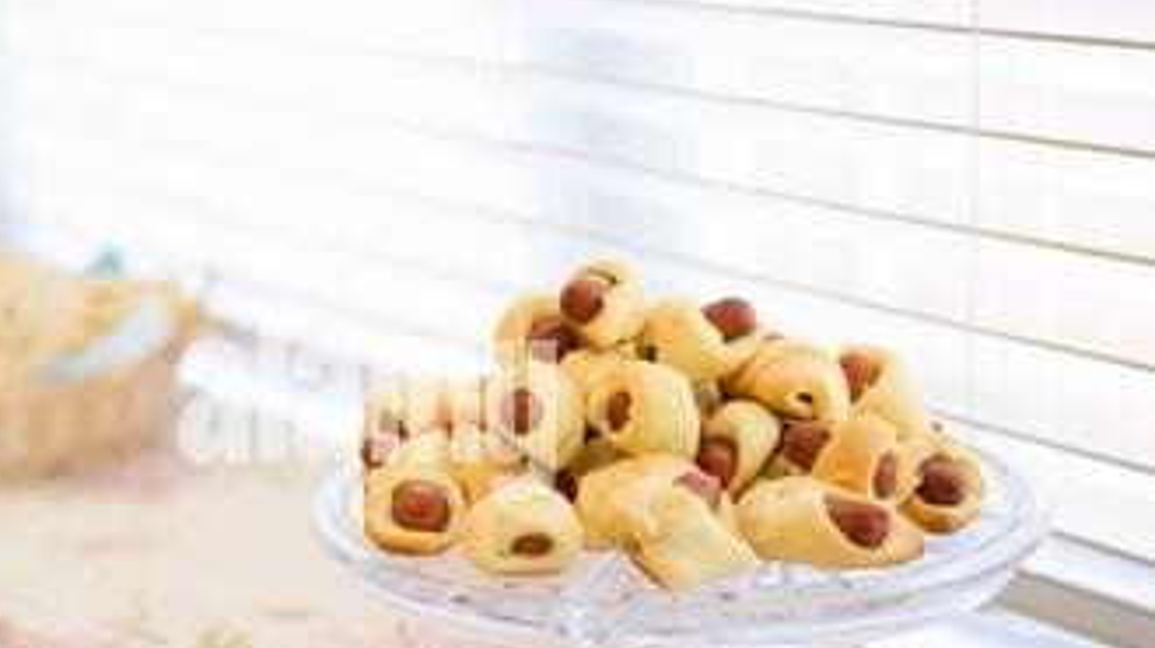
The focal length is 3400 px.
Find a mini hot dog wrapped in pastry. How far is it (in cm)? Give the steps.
Pixel: (824, 527)
Endpoints: (740, 509), (922, 544)
Apparent size = √((922 − 740)² + (544 − 509)²) = 185 px
Real size ≈ 7.3 cm
Depth = focal length × real size ÷ apparent size = 3400 × 7.3 ÷ 185 = 134.2 cm
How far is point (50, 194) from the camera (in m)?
2.46
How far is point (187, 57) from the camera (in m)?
2.20
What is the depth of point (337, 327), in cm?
208.5
